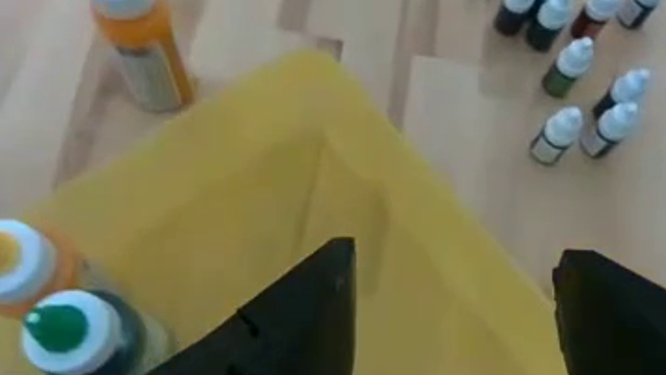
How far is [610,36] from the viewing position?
38.5cm

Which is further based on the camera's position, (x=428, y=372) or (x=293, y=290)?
(x=428, y=372)

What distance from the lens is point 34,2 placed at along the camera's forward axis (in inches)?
14.86

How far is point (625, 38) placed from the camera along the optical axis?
0.385m

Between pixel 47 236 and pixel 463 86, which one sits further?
pixel 463 86

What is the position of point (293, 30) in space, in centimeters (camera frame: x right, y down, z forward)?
(-2.3, -9.7, 37.7)

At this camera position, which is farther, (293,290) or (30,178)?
(30,178)

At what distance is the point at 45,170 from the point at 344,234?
0.529 feet

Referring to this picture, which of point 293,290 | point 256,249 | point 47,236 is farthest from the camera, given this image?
point 256,249

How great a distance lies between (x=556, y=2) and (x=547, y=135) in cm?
8.4

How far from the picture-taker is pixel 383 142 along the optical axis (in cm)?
29.2

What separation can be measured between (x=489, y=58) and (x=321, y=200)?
143mm

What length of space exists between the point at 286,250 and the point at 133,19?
5.31 inches

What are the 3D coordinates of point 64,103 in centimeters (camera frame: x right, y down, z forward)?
(-14.8, -4.7, 35.4)

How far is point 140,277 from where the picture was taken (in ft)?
1.044

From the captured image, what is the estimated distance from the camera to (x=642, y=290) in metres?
0.080

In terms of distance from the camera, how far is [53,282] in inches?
9.25

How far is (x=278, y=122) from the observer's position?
0.345 meters

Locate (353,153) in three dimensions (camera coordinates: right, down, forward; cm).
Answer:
(1.2, -1.9, 34.5)

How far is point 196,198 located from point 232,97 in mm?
72

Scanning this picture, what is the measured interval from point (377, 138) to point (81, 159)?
163 mm

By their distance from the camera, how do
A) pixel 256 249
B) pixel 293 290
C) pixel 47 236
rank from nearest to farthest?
1. pixel 293 290
2. pixel 47 236
3. pixel 256 249

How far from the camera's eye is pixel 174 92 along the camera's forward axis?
339 millimetres
